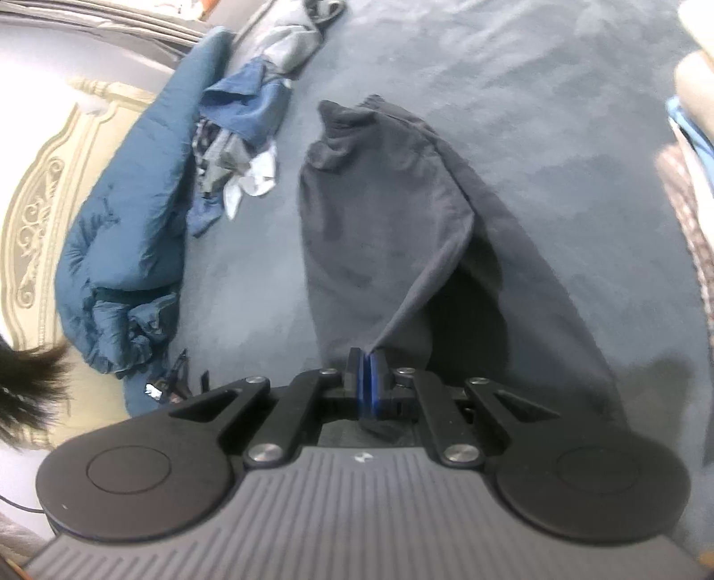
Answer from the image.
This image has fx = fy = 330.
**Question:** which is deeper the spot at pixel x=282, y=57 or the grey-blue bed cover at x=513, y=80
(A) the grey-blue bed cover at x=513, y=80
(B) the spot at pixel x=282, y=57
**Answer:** B

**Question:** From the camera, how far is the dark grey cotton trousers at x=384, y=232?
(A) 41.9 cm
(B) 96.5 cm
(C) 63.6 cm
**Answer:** A

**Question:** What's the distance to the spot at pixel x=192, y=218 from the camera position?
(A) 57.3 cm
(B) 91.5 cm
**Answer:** B

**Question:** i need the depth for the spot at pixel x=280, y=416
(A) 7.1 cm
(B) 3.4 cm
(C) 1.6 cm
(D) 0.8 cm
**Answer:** A

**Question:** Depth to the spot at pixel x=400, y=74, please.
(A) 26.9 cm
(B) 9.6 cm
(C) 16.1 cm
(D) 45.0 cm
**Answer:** D

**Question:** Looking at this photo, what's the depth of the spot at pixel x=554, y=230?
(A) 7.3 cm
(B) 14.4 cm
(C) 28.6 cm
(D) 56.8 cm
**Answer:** C

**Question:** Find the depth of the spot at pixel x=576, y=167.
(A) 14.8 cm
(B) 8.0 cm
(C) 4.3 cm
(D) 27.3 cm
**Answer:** D

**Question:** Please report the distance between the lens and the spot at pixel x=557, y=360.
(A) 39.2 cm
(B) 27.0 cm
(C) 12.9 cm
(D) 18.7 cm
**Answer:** B

